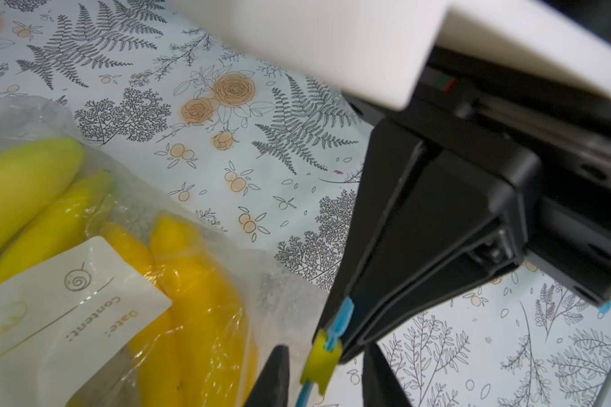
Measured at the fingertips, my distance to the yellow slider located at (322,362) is 0.002 m.
